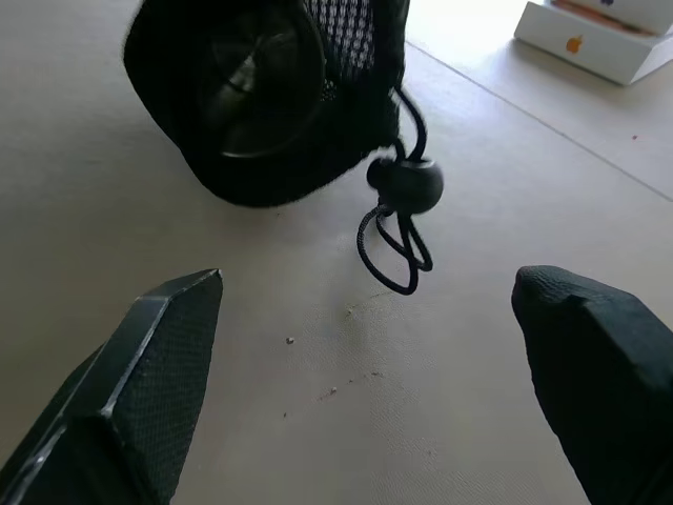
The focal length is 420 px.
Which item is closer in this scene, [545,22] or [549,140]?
[549,140]

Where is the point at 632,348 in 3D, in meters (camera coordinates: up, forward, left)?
(-0.014, 0.061, -0.045)

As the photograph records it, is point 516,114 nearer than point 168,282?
No

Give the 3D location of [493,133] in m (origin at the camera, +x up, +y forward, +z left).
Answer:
(0.064, 0.221, -0.087)

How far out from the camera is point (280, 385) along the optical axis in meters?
0.115

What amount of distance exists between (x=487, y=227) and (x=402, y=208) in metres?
0.059

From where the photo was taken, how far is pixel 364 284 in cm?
14.3

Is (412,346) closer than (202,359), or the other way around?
(202,359)

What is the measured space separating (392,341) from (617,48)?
28.6cm

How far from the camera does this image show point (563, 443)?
76 mm

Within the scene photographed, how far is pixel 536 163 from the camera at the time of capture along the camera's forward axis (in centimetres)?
20.6

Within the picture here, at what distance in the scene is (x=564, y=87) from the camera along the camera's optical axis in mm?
268

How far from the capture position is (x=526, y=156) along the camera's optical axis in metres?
0.209

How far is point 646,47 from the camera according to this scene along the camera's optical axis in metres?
0.273

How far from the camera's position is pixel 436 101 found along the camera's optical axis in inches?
9.33

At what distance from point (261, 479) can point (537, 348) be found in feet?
0.224

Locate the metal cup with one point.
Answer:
[253,74]

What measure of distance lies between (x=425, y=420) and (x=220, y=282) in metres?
0.067
